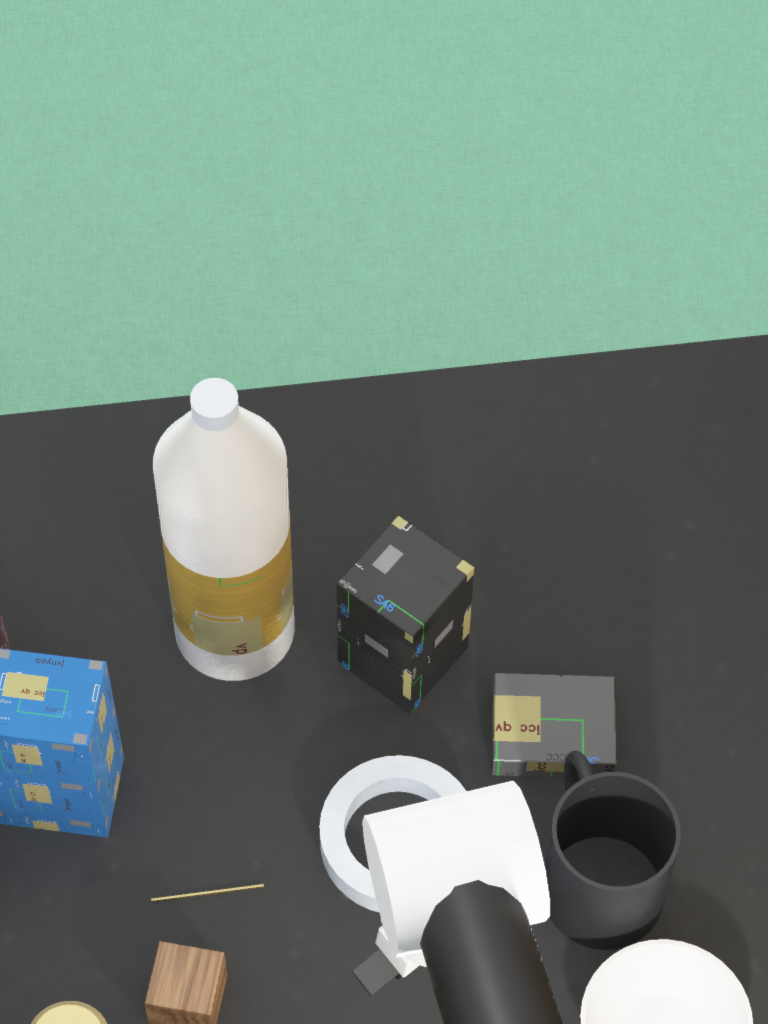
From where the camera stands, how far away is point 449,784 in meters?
1.825

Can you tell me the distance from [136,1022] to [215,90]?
4.957 ft

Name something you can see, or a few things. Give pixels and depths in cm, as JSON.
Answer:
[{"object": "cube", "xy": [185, 985], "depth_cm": 172.8}]

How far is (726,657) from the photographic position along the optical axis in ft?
6.245

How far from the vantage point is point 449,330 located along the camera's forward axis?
285.4 cm

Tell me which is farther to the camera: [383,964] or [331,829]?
[331,829]

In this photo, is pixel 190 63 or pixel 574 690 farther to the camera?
pixel 190 63

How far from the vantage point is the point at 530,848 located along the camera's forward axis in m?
1.434

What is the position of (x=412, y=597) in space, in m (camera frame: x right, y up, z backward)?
(0.020, -0.059, -1.788)

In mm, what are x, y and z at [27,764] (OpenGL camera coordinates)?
(-237, -168, -1736)

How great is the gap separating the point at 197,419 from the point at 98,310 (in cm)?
124.4

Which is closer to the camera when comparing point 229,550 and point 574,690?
point 229,550

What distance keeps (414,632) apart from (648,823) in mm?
206

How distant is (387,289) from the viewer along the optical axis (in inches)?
113.44

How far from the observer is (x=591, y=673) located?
189.6cm

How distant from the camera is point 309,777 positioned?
6.079 feet

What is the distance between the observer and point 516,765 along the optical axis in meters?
1.839

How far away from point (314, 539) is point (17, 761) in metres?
0.324
